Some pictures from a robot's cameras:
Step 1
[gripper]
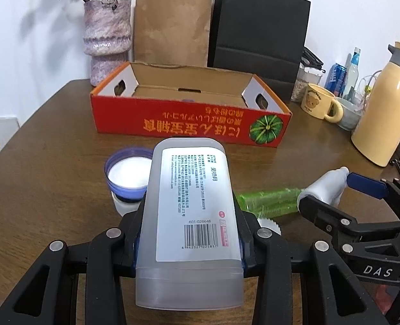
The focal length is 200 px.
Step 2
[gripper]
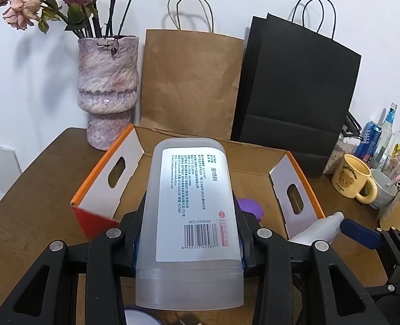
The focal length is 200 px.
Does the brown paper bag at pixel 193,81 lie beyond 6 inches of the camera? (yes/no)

Yes.

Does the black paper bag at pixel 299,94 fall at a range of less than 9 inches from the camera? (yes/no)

No.

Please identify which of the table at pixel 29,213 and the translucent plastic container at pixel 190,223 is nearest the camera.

The translucent plastic container.

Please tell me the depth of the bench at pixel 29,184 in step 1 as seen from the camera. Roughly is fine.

8 inches.

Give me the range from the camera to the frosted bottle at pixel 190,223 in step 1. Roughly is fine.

3 inches.

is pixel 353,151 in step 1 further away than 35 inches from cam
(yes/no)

No.

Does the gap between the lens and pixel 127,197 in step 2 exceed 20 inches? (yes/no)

No.

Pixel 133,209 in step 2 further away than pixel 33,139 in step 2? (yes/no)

No.

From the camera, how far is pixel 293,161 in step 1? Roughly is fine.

12 inches.

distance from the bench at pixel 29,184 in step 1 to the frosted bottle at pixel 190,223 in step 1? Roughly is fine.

10 inches.

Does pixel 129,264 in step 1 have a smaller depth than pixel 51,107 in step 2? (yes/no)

Yes.

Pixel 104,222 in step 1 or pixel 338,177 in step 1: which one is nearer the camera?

Pixel 338,177 in step 1.

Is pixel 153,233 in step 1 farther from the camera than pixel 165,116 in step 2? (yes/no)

No.

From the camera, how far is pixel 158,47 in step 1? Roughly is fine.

17 inches.

